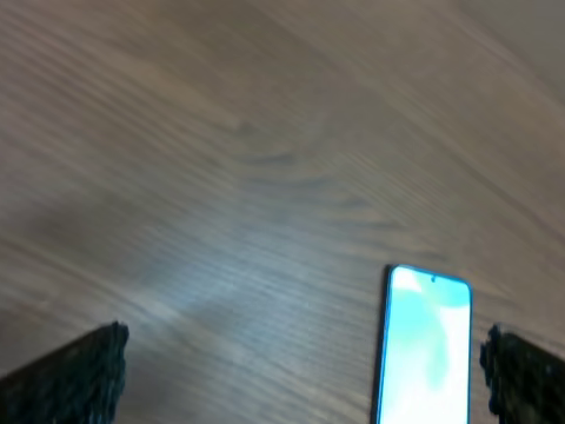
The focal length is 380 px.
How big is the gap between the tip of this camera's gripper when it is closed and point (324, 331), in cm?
15.2

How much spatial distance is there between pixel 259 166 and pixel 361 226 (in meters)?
0.08

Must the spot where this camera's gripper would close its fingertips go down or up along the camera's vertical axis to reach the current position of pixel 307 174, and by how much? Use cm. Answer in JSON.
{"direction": "up", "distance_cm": 5.9}

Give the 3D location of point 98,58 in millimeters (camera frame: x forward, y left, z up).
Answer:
(230, 107, 90)

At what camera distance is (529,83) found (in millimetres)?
382

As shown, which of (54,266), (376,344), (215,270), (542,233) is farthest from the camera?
(542,233)

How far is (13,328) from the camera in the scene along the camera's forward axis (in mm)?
186

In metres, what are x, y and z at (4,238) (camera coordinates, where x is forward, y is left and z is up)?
(0.193, 0.134, -0.013)

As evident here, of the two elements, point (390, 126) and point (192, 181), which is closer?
point (192, 181)

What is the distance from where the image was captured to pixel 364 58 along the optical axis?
305 millimetres

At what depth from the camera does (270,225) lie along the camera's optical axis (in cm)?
24.4

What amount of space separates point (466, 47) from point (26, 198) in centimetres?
37.6

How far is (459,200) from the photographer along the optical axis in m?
0.31

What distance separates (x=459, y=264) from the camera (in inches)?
11.52

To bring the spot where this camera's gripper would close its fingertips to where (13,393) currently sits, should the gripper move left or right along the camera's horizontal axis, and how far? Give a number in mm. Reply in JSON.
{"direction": "left", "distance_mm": 49}

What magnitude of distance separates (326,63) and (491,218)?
190mm

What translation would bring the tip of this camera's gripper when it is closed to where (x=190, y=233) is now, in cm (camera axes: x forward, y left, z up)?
(13.0, 5.9, 2.1)

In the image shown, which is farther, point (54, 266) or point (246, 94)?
point (246, 94)

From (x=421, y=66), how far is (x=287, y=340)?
0.843 feet

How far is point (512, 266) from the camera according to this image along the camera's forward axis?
0.31 metres

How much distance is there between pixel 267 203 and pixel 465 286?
161mm

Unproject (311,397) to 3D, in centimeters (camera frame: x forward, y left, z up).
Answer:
(22.8, -1.8, -11.1)

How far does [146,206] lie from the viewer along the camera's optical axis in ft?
0.72

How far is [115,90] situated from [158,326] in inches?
5.41

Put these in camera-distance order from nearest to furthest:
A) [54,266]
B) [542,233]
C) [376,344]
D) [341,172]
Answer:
[54,266], [376,344], [341,172], [542,233]

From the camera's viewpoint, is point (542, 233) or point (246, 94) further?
point (542, 233)

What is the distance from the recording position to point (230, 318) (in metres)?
0.22
